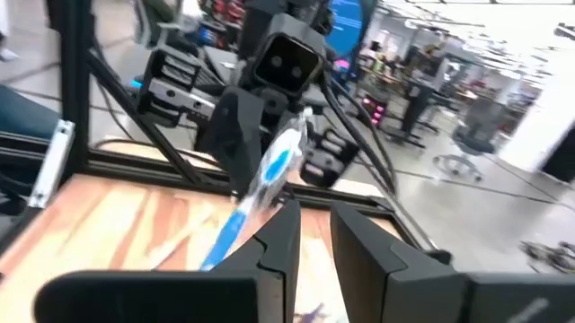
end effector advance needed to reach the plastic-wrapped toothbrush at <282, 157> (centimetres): 5.0
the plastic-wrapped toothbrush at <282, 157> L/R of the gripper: left
